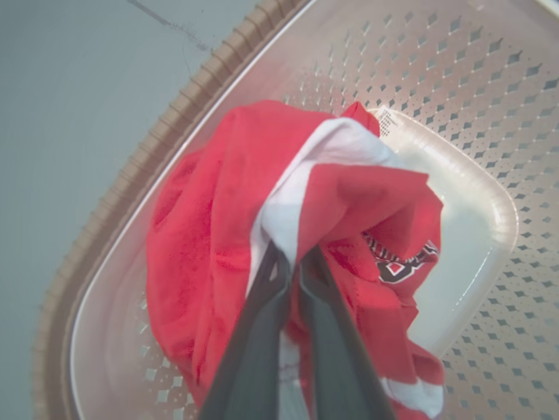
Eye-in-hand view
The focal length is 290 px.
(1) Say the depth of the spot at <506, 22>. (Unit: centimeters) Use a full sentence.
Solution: The spot at <506, 22> is at a depth of 11.9 cm.
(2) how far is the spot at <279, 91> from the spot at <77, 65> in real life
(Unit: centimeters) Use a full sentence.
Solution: The segment joining the spot at <77, 65> and the spot at <279, 91> has a length of 27.6 cm.
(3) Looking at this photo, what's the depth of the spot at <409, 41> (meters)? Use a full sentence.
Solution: The camera sees the spot at <409, 41> at a depth of 0.155 m.
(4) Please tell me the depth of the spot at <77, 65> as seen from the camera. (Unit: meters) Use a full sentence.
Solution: From the lens, the spot at <77, 65> is about 0.323 m away.
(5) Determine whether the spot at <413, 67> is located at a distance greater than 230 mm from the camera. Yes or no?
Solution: No.
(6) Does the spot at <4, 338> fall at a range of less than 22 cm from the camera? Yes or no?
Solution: No.
